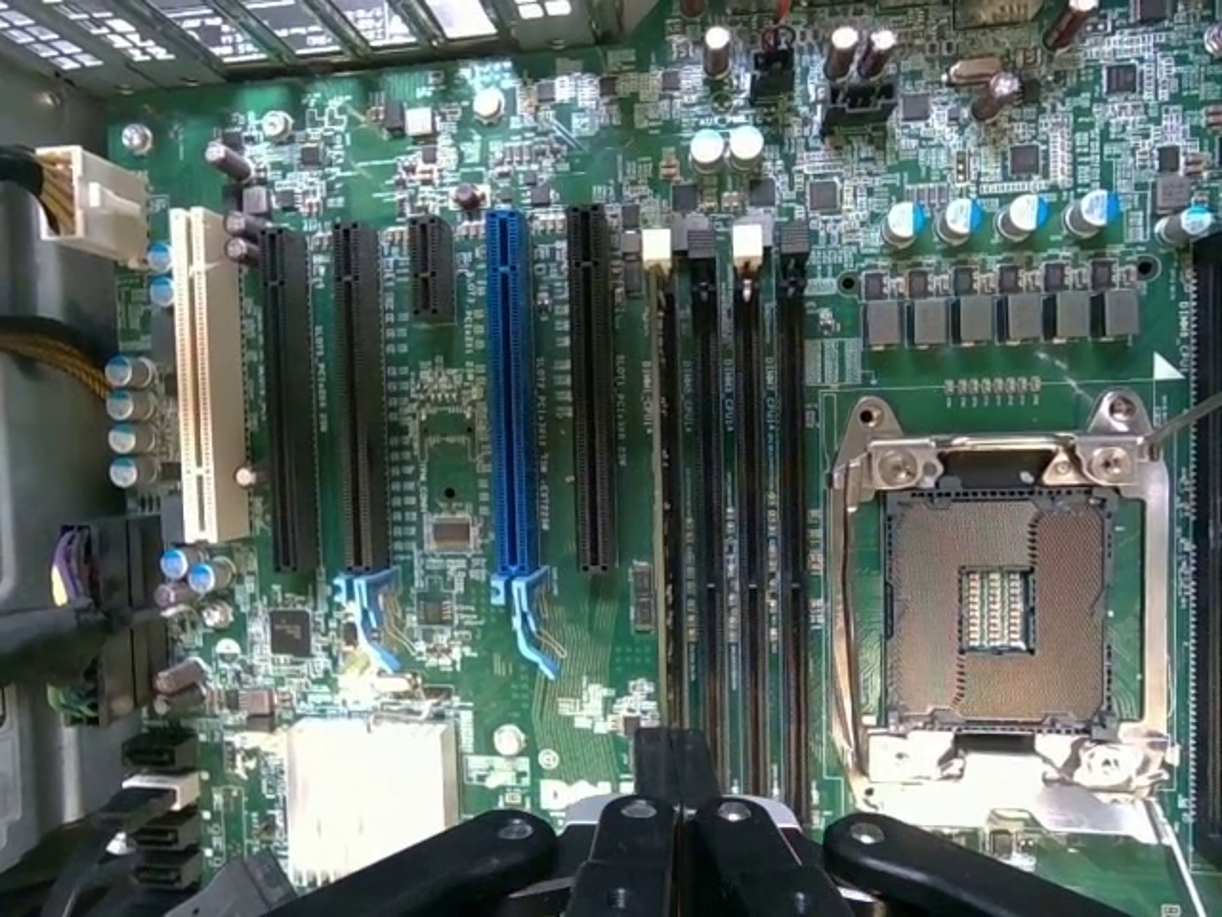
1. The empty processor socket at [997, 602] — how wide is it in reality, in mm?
~49 mm
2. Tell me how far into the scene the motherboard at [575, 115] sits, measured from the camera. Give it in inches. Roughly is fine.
~7 in
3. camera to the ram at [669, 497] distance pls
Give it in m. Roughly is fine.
~0.19 m
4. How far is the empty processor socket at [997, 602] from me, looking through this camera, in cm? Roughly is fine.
~18 cm
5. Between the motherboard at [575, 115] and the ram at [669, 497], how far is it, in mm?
~100 mm
